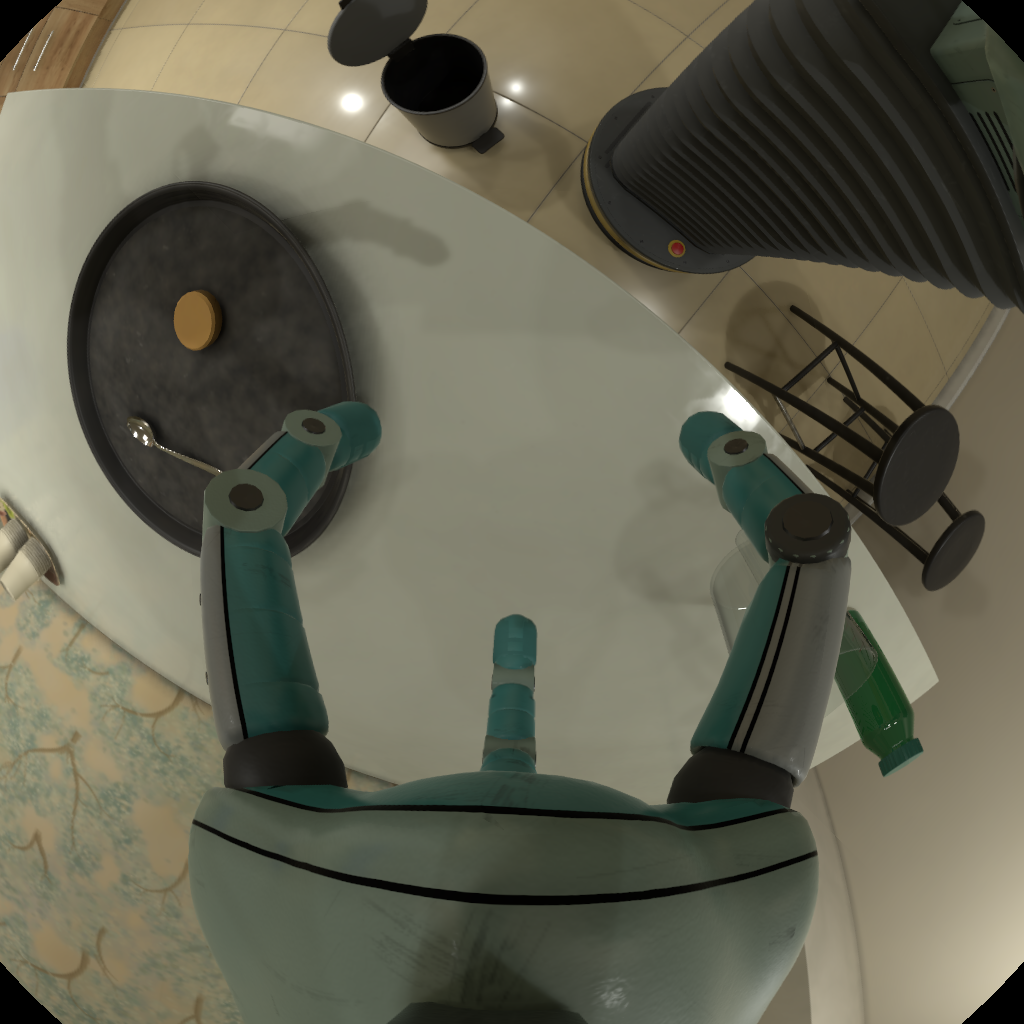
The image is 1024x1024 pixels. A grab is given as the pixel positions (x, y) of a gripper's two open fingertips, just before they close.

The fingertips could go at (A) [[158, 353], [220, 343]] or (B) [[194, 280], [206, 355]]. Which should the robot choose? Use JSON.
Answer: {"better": "B", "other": "slips"}

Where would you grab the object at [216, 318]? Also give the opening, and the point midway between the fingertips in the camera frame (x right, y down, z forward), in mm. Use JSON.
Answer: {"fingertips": [[193, 277], [209, 358]], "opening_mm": 67, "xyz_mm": [-235, -146, 223]}

